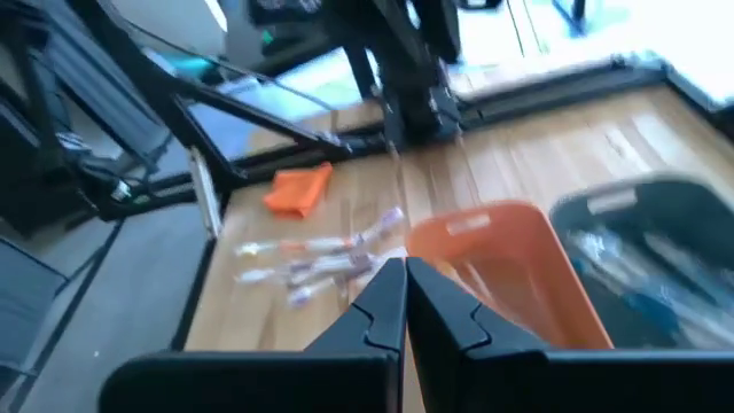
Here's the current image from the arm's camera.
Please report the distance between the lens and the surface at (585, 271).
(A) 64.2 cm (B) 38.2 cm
(B) 38.2 cm
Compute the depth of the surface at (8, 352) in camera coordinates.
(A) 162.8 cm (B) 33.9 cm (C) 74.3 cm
(A) 162.8 cm
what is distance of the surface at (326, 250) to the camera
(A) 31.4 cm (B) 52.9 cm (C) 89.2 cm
(B) 52.9 cm
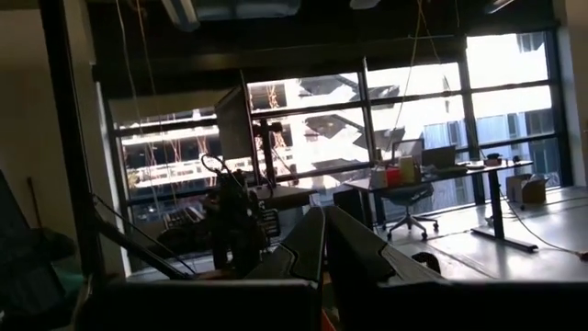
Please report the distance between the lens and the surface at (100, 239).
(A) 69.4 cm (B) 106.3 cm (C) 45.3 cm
(A) 69.4 cm
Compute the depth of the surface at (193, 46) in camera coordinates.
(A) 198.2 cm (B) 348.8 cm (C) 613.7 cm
(B) 348.8 cm
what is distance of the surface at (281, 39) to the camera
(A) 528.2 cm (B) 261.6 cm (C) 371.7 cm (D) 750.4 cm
(C) 371.7 cm
